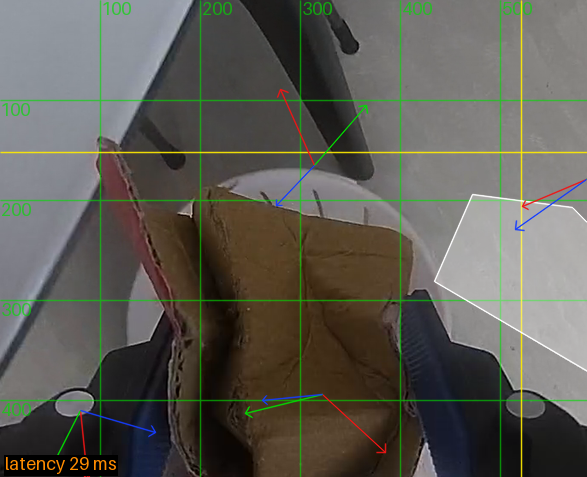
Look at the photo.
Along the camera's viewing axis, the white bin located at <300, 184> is 17.2 inches out.
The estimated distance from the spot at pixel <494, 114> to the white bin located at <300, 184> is 24.2 inches.
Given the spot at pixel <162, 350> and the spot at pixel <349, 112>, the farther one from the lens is the spot at pixel <349, 112>.
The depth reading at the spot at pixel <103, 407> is 3.1 inches.
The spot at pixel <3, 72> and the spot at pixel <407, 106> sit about 31.9 inches from each other.
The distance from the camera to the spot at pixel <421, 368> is 3.7 inches.
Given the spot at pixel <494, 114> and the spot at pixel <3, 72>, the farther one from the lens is the spot at pixel <494, 114>.
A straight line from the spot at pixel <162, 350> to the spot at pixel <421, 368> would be 1.9 inches long.
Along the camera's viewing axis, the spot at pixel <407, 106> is 36.7 inches out.
